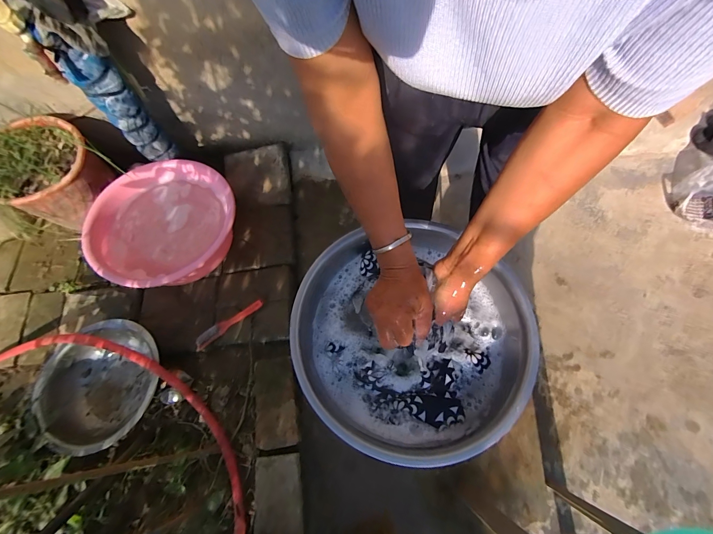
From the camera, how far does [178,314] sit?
1.043m

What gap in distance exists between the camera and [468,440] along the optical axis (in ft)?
1.424

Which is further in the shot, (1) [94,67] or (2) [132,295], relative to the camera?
(2) [132,295]

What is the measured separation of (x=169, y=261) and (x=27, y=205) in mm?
433

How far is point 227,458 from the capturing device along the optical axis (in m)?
0.833

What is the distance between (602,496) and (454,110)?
1.009m

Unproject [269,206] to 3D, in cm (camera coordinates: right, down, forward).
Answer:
(-31.7, -22.0, 116.8)

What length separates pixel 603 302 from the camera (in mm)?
1024

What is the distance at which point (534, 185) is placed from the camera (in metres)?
0.332

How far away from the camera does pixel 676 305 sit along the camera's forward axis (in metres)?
0.986

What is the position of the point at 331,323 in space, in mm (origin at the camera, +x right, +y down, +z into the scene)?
(-42, 96, 541)

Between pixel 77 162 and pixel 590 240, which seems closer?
pixel 77 162

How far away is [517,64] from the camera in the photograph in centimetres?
23.5

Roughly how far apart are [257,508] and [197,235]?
765 mm

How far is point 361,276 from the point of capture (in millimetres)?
568

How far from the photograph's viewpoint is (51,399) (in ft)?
2.869

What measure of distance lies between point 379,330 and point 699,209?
4.291 feet

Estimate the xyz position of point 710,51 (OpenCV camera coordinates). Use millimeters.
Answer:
(220, -134, 200)

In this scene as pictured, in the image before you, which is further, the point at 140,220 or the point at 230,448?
the point at 140,220

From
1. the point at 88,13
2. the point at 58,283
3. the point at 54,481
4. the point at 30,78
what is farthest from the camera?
the point at 58,283

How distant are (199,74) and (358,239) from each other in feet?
2.689

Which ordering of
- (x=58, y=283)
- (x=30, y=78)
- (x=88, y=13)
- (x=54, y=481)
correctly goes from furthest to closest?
(x=58, y=283) → (x=30, y=78) → (x=88, y=13) → (x=54, y=481)

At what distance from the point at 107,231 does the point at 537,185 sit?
117.8 centimetres
